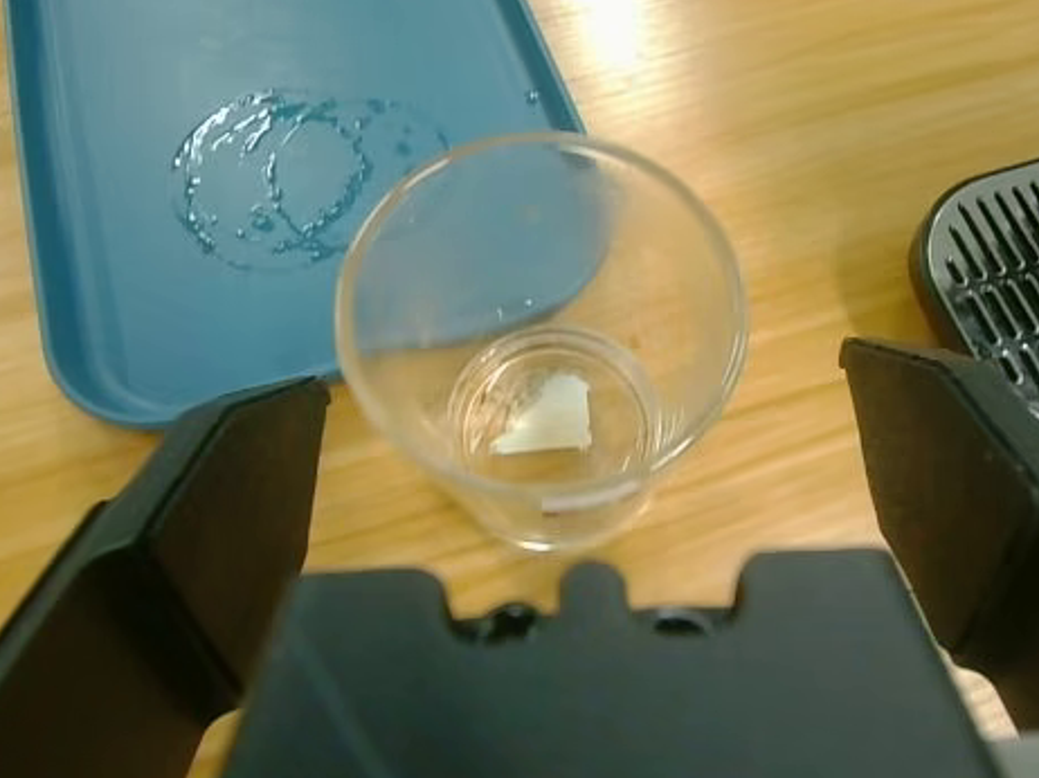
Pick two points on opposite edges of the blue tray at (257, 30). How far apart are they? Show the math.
True size ≈ 17.1 cm
Edges: (24, 176), (533, 27)
Size in pixels = √((533 - 24)² + (176 - 27)²) = 530 px
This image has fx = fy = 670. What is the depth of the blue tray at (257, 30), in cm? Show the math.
Depth = focal length × true size / size in pixels = 670 × 17.1 / 530 = 21.6 cm
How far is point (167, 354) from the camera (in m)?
0.199
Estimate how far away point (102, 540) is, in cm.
7.3
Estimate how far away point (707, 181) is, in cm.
22.3
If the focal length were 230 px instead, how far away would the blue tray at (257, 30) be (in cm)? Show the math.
Depth = focal length × true size / size in pixels = 230 × 17.1 / 530 = 7.4 cm
